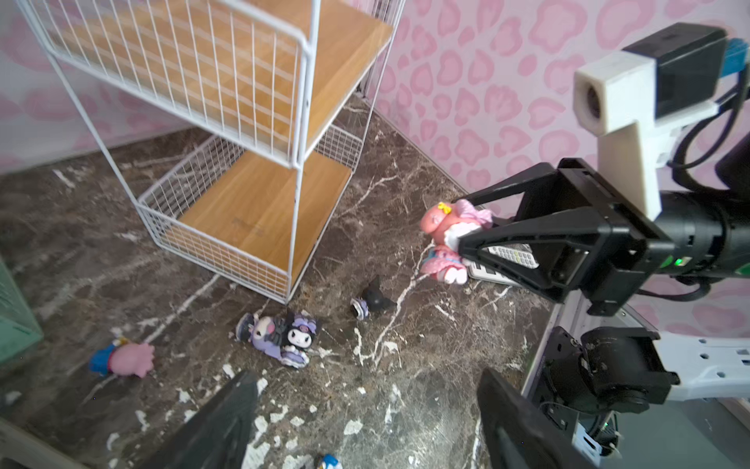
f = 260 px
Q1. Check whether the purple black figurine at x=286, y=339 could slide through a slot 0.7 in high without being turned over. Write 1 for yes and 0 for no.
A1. 0

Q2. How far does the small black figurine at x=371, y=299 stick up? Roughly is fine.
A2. It's 1 in tall.

